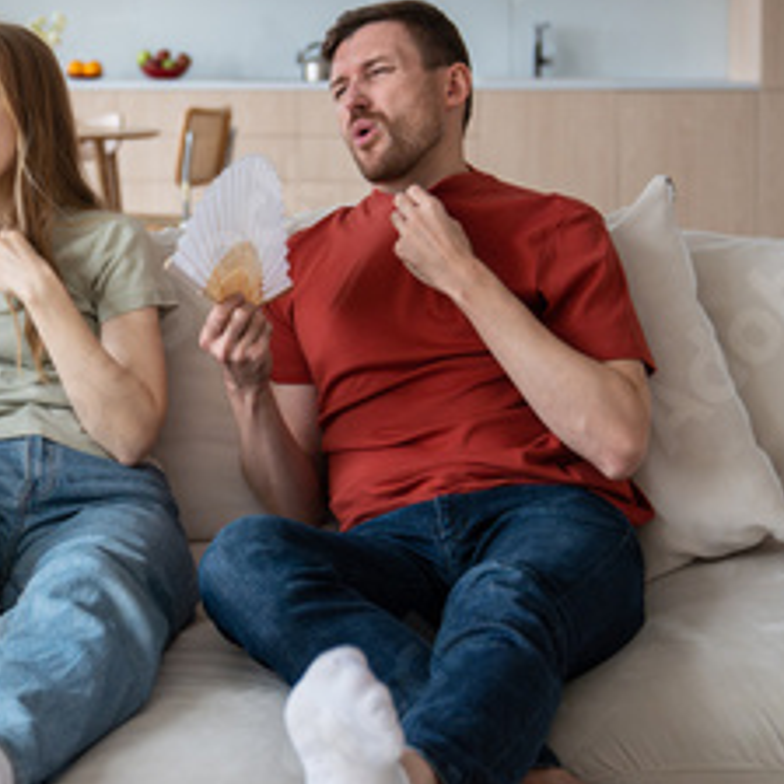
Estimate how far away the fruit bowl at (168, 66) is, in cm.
825.0
